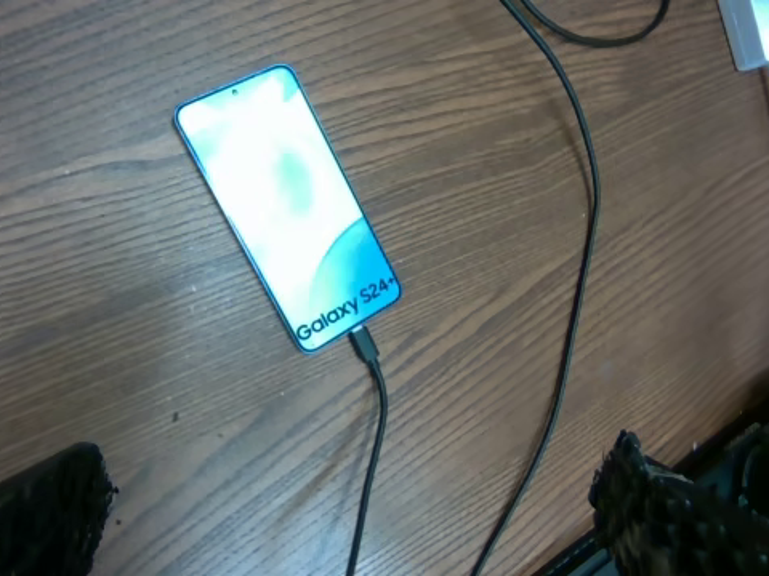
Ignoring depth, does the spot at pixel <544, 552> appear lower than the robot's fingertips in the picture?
Yep
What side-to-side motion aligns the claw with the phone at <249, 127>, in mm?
Left: 64 mm
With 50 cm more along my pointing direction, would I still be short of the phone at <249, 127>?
Nope
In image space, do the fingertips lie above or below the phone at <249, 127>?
Below
